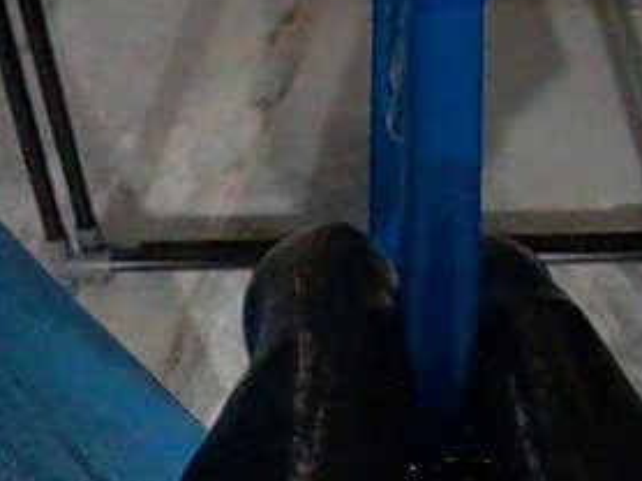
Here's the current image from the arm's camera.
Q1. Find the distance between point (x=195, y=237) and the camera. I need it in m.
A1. 0.878

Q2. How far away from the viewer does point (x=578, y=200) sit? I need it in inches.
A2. 34.6

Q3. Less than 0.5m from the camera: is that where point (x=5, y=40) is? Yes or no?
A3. No

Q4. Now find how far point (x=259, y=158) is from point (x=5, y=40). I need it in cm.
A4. 28.8

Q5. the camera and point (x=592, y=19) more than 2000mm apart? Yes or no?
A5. No

